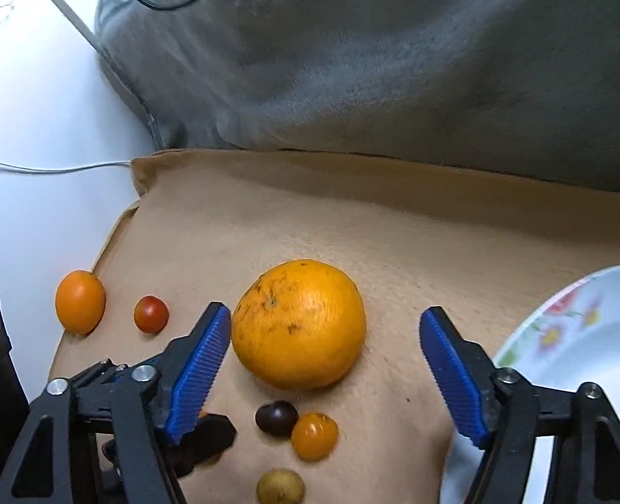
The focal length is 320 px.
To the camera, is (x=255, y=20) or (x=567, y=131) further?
(x=255, y=20)

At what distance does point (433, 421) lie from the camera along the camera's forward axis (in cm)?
14.1

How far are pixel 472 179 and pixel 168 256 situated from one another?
0.271 meters

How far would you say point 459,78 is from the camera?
112 millimetres

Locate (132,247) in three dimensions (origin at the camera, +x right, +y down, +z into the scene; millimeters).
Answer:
(-208, -2, 336)

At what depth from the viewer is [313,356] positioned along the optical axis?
14.0 cm

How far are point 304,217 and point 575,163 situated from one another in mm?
183

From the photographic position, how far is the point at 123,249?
1.132ft

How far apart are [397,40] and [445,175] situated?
0.297 feet

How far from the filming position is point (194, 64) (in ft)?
0.685

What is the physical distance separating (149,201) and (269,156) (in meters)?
0.190

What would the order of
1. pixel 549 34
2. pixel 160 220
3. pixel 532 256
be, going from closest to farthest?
pixel 549 34
pixel 532 256
pixel 160 220

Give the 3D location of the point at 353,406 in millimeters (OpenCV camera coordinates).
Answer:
(23, 86, 163)

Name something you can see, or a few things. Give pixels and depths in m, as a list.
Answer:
- small orange tomato (314, 435): 0.148 m
- big orange (300, 325): 0.143 m
- dark grape (276, 417): 0.163 m
- yellowish round fruit (280, 490): 0.136 m
- tan cloth (425, 231): 0.187 m
- red tomato (151, 313): 0.247 m

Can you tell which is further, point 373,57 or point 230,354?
point 230,354

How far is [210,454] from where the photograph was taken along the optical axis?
108 mm

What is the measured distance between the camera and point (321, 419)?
15.4cm

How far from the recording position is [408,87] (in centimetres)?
13.0
